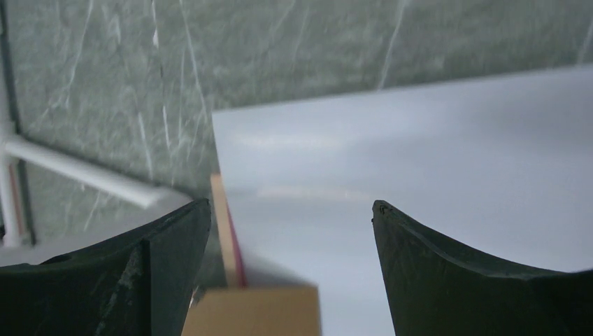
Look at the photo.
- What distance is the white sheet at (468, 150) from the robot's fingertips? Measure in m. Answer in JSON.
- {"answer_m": 0.146}
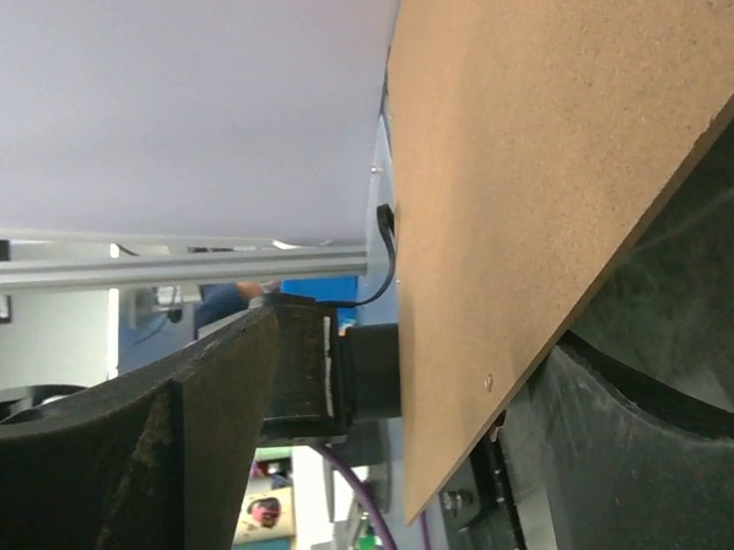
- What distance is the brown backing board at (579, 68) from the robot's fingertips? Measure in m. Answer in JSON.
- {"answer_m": 0.079}
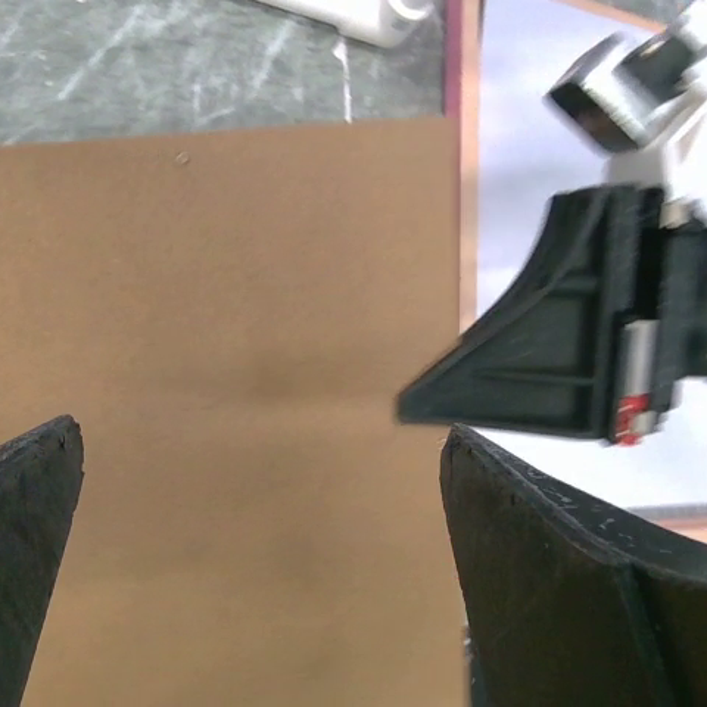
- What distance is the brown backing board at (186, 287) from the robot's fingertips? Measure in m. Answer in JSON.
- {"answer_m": 0.148}
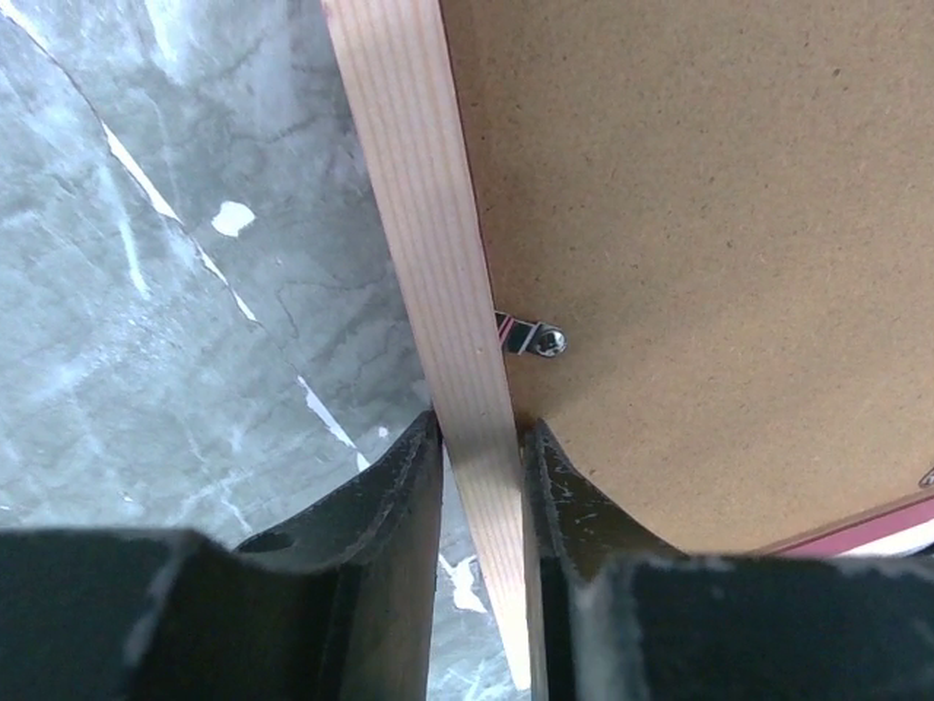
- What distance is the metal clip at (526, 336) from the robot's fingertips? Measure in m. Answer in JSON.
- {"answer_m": 0.025}
